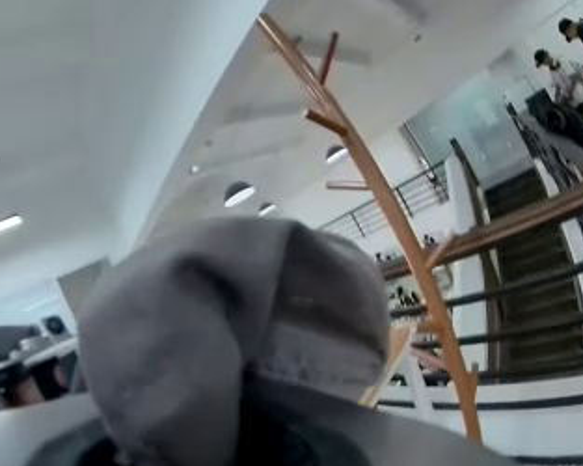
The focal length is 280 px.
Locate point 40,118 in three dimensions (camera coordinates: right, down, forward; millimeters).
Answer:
(-2553, -1270, 2071)

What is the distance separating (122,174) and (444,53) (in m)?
6.188

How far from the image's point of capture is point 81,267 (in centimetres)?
341.9

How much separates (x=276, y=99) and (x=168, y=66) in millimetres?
3703

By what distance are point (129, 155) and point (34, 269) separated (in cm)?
252.4

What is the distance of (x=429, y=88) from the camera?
564.3 cm

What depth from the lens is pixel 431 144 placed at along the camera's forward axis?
699.3 cm

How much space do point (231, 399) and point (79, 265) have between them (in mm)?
4519

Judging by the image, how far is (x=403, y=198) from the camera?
6901 millimetres

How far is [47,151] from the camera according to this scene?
249.1 cm

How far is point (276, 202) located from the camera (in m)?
8.471

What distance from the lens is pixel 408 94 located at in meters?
5.931

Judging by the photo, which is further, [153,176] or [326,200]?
[326,200]

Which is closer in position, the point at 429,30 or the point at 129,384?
the point at 129,384

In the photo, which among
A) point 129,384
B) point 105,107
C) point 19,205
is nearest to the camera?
point 129,384

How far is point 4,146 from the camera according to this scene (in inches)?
77.44

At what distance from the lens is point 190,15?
48.69 inches

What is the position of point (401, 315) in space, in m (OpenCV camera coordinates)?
(0.481, 0.348, 1.213)

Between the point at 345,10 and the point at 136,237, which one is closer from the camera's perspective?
the point at 136,237

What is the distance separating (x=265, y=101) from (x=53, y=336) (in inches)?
203.78

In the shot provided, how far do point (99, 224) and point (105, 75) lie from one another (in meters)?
2.406

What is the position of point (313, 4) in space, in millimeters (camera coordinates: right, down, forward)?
(446, -2874, 3123)

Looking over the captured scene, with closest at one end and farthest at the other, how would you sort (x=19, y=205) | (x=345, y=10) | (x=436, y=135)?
(x=19, y=205)
(x=345, y=10)
(x=436, y=135)
